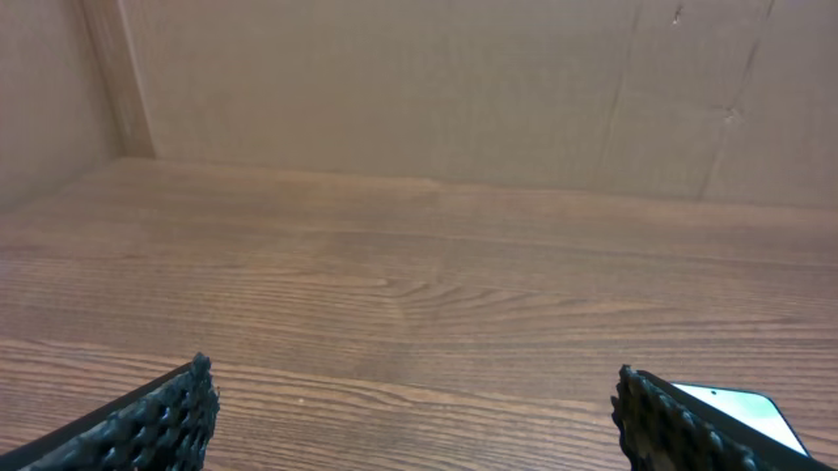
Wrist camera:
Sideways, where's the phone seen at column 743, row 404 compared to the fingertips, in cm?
The left-right offset of the phone seen at column 743, row 404 with respect to the end effector is 21.7 centimeters right.
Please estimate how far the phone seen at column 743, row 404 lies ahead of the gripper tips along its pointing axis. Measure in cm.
In the gripper's forward direction, the gap from the tips to the phone seen at column 743, row 404 measures 13.4 centimeters.
